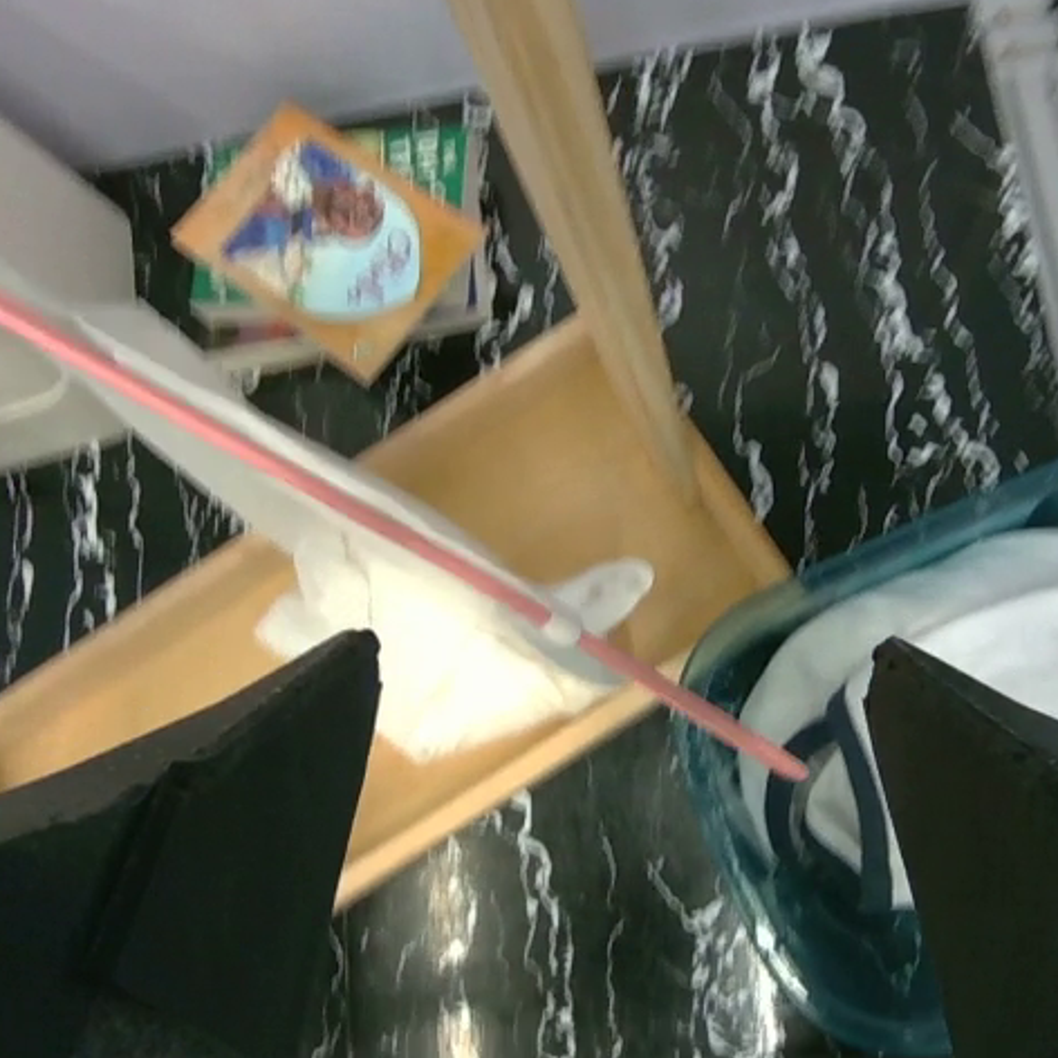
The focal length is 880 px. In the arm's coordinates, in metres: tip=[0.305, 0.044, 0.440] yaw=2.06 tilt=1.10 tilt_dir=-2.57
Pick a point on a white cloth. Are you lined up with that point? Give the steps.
White cloth: pixel (1027, 610)
Spot straight below the gripper: (724, 718)
Error right in the picture ≈ 0.165 m
Error up in the picture ≈ 0.052 m
Picture right, in the arm's axes = (cos(yaw), sin(yaw)) = (cos(2.06), sin(2.06)) = (-0.470, 0.883)
Picture up, in the arm's axes = (-sin(yaw), cos(yaw)) = (-0.883, -0.470)
Move = error right × picture right + error up × picture up = 0.165 × (-0.470, 0.883) + 0.052 × (-0.883, -0.470) = (-0.123, 0.121) m
Goal = tip + move = (0.305, 0.044) + (-0.123, 0.121) = (0.182, 0.165) m
Distance to move = √((-0.123)² + 0.121²) = 0.173 m
Lined up (within 0.02 m)? 0.173 ≥ 0.02, so no
